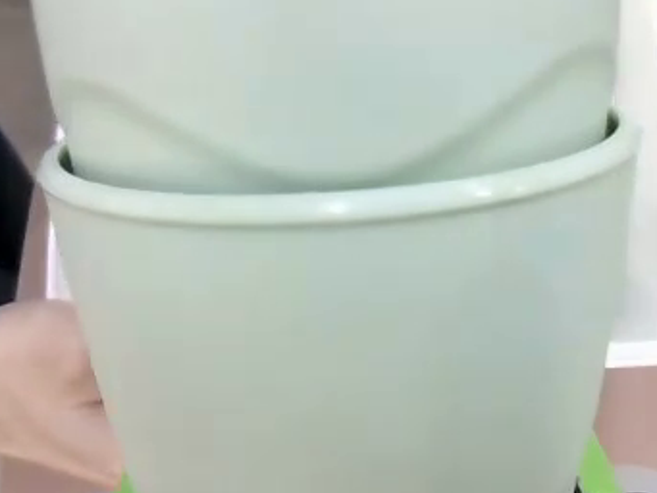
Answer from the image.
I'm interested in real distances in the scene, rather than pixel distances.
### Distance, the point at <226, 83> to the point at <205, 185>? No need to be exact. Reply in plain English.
It's about 1 cm.

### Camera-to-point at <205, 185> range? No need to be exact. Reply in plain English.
Close to 6 cm.

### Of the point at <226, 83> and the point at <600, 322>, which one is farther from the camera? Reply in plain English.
I'd go with the point at <600, 322>.

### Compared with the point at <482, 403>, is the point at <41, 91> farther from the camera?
Yes.

